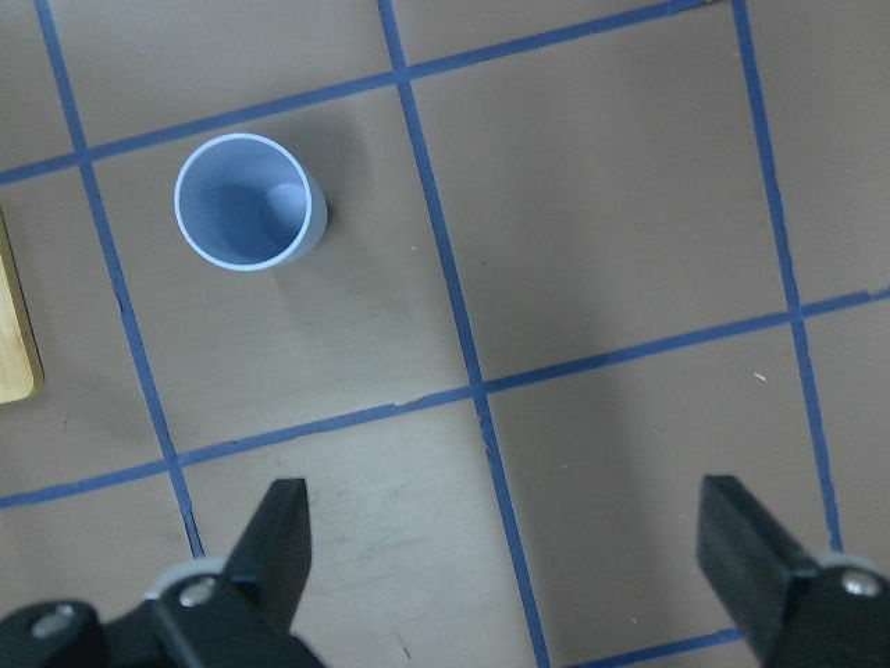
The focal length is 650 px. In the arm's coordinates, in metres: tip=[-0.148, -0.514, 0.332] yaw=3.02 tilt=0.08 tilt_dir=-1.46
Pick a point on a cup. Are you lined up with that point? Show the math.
Cup: at (252, 209)
Where the gripper would land: (490, 326)
Gap right in the image ≈ -0.172 m
Gap up in the image ≈ 0.090 m
Image right, in the arm's axes = (cos(yaw), sin(yaw)) = (cos(3.02), sin(3.02)) = (-0.993, 0.121)
Image up, in the arm's axes = (-sin(yaw), cos(yaw)) = (-0.121, -0.993)
Move = gap right × image right + gap up × image up = -0.172 × (-0.993, 0.121) + 0.090 × (-0.121, -0.993) = (0.160, -0.110) m
Goal = tip + move = (-0.148, -0.514) + (0.160, -0.110) = (0.012, -0.624) m
Length of the move = √(0.160² + (-0.110)²) = 0.194 m
Lined up (within 0.02 m)? 0.194 ≥ 0.02, so no
